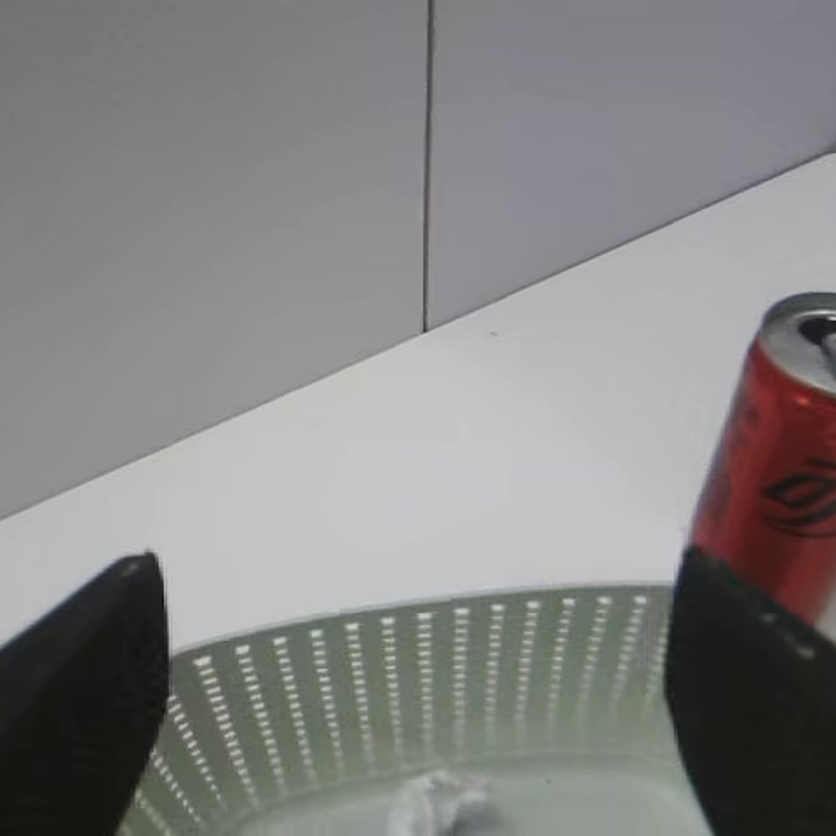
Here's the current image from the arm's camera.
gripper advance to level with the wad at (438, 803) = 13 cm
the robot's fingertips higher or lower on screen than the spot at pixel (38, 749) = higher
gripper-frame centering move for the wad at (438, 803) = 1 cm right, 16 cm down
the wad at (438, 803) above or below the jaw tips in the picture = below
